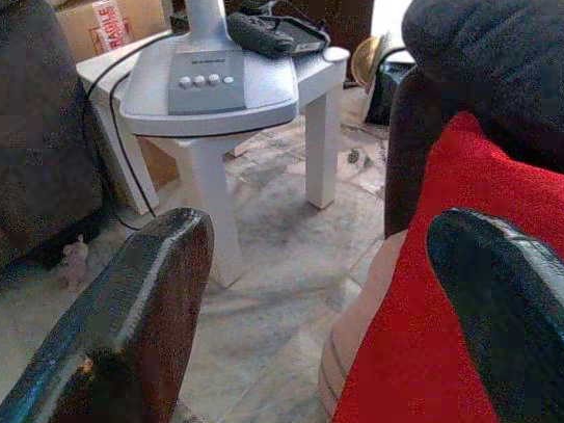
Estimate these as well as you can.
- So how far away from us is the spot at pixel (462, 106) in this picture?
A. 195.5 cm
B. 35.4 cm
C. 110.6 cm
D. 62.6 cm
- B. 35.4 cm
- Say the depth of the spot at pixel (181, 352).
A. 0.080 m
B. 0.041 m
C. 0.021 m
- A. 0.080 m
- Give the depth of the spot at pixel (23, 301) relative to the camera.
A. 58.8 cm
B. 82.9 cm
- B. 82.9 cm
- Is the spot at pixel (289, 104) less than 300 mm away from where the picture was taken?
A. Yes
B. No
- B. No
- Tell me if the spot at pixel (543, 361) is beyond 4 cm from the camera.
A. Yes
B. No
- A. Yes
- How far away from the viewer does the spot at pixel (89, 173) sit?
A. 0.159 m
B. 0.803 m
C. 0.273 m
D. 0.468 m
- B. 0.803 m
